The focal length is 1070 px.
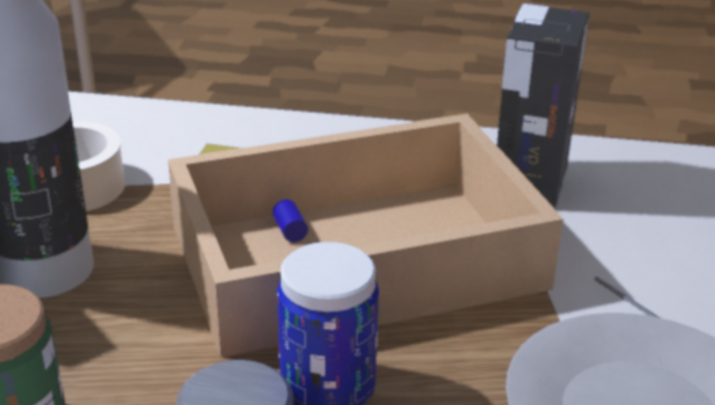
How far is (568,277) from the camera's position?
961 millimetres

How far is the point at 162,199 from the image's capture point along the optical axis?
1061 millimetres

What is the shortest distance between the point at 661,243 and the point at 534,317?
17.7 centimetres

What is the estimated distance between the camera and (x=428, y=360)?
2.826 ft

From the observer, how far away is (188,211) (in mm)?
905

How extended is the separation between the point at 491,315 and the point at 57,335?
0.365m

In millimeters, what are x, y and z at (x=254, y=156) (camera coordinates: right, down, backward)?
(-96, -42, -992)

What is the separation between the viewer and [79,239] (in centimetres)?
92.3

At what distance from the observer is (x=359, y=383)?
793mm

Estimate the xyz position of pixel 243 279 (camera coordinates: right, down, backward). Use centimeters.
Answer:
(-8.8, 6.0, -82.7)

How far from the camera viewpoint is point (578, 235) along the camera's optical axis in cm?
101.9

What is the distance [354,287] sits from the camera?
75.1 centimetres

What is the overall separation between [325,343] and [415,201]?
12.79 inches
